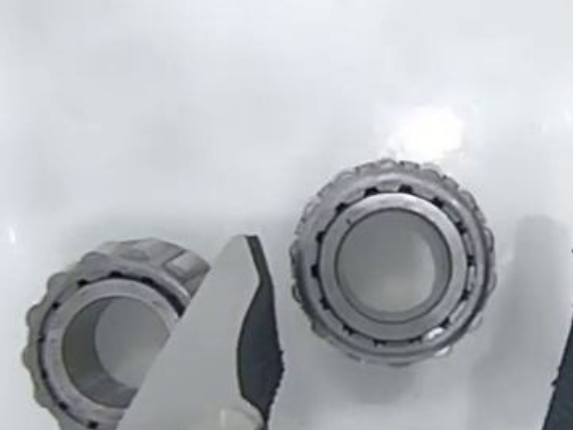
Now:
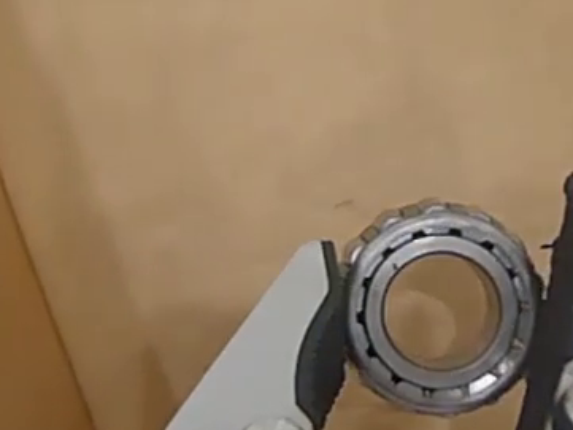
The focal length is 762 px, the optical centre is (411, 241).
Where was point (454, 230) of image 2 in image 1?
moved
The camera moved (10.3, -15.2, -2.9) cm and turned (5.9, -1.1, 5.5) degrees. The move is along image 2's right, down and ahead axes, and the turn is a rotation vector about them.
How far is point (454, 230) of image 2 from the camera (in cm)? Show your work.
Match in image 1: it moved, so can't triangulate
Depth by eye: about 12.6 cm
